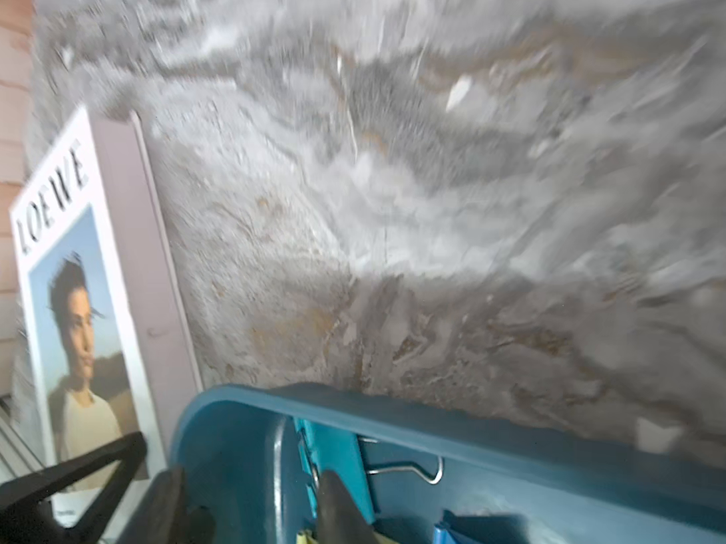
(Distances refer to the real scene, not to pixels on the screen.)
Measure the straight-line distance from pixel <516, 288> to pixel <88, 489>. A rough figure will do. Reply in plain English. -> A string stretched from pixel <516, 288> to pixel <88, 489> would measure 25 cm.
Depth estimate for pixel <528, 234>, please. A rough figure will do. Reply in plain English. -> The image puts pixel <528, 234> at a depth of 19 cm.
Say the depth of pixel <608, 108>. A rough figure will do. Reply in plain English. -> Pixel <608, 108> lies at roughly 18 cm from the camera.
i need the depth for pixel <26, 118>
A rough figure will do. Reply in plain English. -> From the viewpoint of this photo, pixel <26, 118> is 43 cm away.
